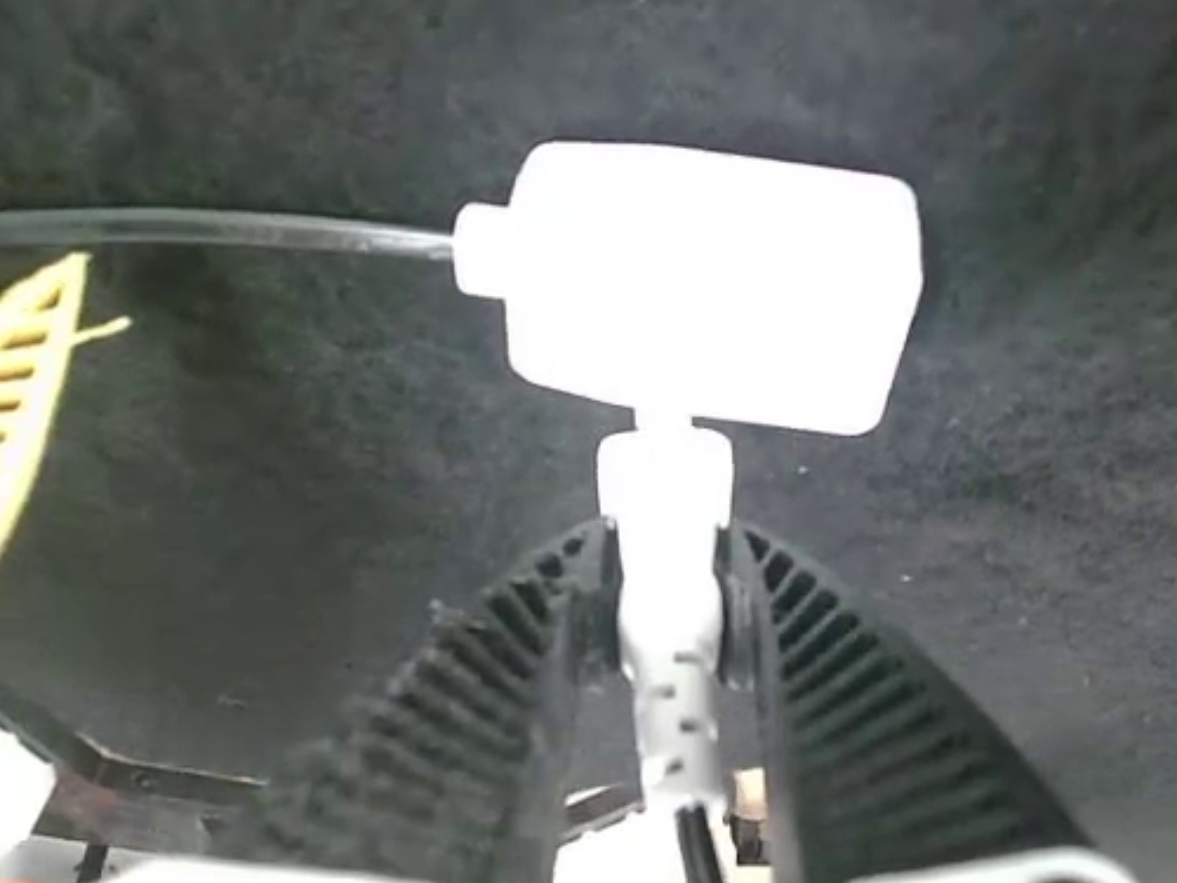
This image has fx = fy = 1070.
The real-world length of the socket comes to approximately 5.8 centimetres.
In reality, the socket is 3.2 centimetres wide.
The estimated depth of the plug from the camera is 12.8 centimetres.
